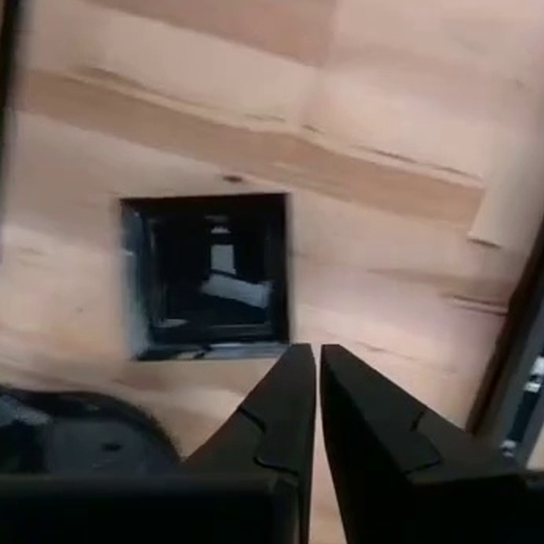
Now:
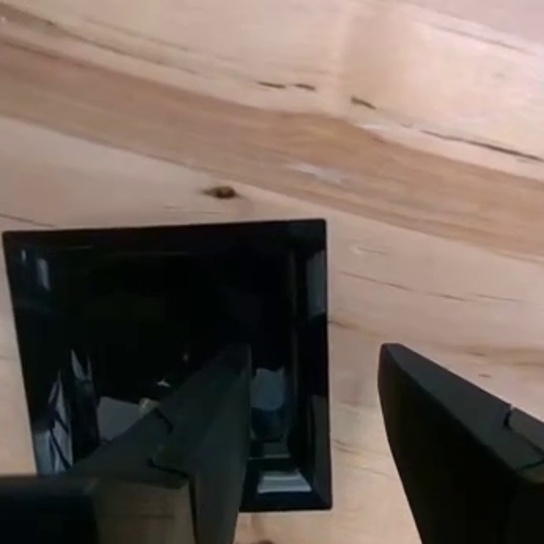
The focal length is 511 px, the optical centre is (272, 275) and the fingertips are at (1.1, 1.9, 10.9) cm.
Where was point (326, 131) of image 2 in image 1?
[290, 144]
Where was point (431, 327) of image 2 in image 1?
[350, 257]
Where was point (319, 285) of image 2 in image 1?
[287, 231]
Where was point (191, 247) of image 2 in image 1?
[215, 209]
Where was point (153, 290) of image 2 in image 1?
[193, 234]
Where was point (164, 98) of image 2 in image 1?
[200, 125]
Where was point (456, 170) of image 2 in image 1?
[364, 166]
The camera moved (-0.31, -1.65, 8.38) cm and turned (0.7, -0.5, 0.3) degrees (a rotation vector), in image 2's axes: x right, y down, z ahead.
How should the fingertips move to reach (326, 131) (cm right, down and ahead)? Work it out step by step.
Same point in image 1: (290, 144)
Lens distortion: small
With the camera's turn undone = (290, 144) rotated by (-0.7, 0.5, -0.3) degrees = (294, 150)
Shift in x = 294 - 326 = -32 px
Pixels from centre = 294 - 272 = 22 px
Depth = (focal length * move right - pixels from centre * move ahead) / shift = (511 * (-0.31) - 22 * 8.38) / (-32) = (-158.41 - 184.36) / (-32) = -342.77 / (-32) = 10.7 cm
Right of the camera = (x - centre x) * depth / focal length = (326 - 272) * 10.7 / 511 = 1.1 cm
Down from the camera = (y - centre y) * depth / focal length = (131 - 275) * 10.7 / 511 = -3.0 cm
Offset = (right, down, depth) - fingertips = (1.1, -3.0, 10.7) - (1.1, 1.9, 10.9) = (0.0, -4.9, -0.2) cm
If I closed now, would that point be between the fingertips? no
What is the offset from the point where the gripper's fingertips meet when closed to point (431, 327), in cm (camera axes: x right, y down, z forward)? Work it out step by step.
Same point in image 1: (350, 257)
Lens distortion: small
With the camera's turn undone = (350, 257) rotated by (-0.7, 0.5, -0.3) degrees = (354, 263)
Shift in x = 354 - 431 = -77 px
Pixels from centre = 354 - 272 = 82 px
Depth = (focal length * move right - pixels from centre * move ahead) / shift = (511 * (-0.31) - 82 * 8.38) / (-77) = (-158.41 - 687.16) / (-77) = -845.57 / (-77) = 11.0 cm
Right of the camera = (x - centre x) * depth / focal length = (431 - 272) * 11.0 / 511 = 3.4 cm
Down from the camera = (y - centre y) * depth / focal length = (327 - 275) * 11.0 / 511 = 1.1 cm
Offset = (right, down, depth) - fingertips = (3.4, 1.1, 11.0) - (1.1, 1.9, 10.9) = (2.3, -0.8, 0.1) cm
If I closed now, would that point be between the fingertips? maybe
